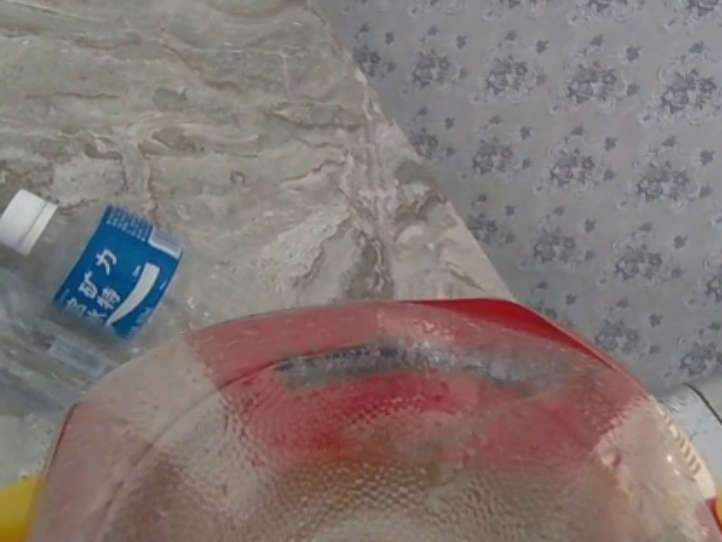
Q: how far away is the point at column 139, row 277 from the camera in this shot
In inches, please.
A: 14.1 inches.
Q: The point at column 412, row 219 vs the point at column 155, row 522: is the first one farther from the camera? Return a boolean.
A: True
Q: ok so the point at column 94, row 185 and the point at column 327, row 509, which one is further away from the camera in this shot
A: The point at column 94, row 185.
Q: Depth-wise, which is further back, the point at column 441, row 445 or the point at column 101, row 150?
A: The point at column 101, row 150.
